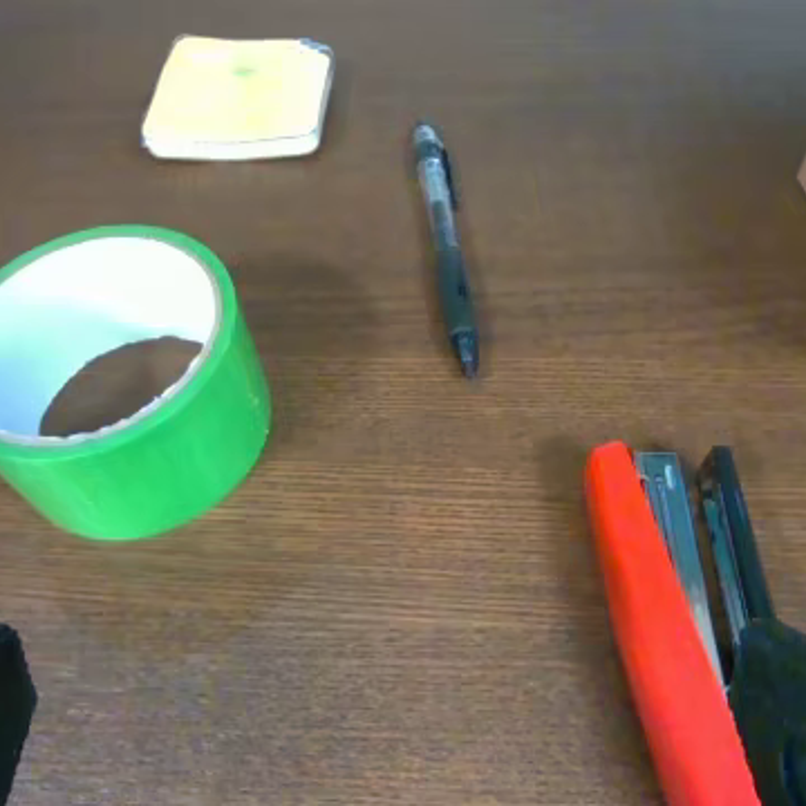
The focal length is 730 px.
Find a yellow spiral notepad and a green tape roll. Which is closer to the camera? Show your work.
Yellow spiral notepad: pixel (242, 90), depth ≈ 34.8 cm
Green tape roll: pixel (117, 287), depth ≈ 24.6 cm
Depths: 24.6 < 34.8
Closer: green tape roll
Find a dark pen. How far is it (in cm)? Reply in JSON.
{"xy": [430, 157], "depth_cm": 31.3}
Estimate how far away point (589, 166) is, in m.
0.312
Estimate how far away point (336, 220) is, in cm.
30.5
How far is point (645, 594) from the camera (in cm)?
18.6
